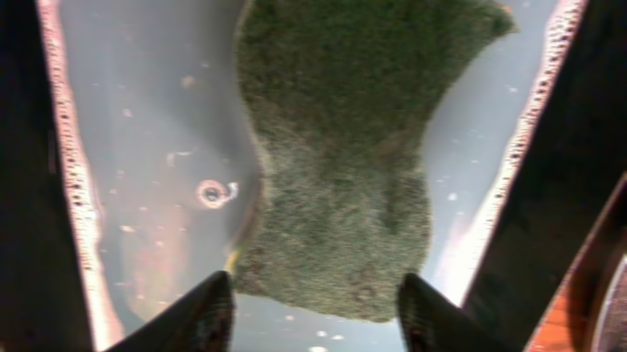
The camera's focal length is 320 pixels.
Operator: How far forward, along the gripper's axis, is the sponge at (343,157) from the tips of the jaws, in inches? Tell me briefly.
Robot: 1.0 inches from the fingertips.
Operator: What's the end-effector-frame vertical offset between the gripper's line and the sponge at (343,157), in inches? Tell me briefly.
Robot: 1.3 inches up relative to the gripper axis.
